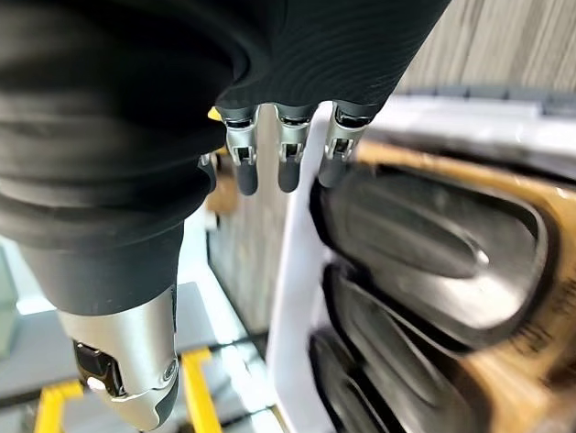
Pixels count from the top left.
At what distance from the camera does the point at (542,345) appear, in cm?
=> Approx. 21.8 centimeters.
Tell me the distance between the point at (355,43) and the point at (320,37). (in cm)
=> Approx. 0.9 centimeters.
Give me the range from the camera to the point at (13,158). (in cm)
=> Approx. 4.5 centimeters.
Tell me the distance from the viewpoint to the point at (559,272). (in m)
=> Approx. 0.205 meters.
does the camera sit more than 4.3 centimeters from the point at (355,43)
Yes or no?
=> Yes.
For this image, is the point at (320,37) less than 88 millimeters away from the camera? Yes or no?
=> Yes.
